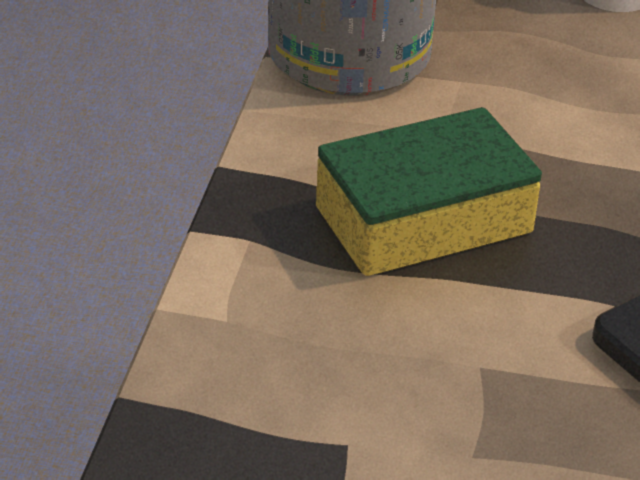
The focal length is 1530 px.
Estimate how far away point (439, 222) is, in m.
0.688
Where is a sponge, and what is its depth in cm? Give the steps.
Pixel: (426, 190)
Endpoints: (323, 216), (531, 160)
Size in pixels = √((531 − 323)² + (216 − 160)²) = 215 px
Physical size ≈ 10.0 cm
Distance = focal length × physical size / size in pixels = 1530 × 10.0 / 215 = 71.2 cm
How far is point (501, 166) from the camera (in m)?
0.698
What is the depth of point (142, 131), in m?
2.039
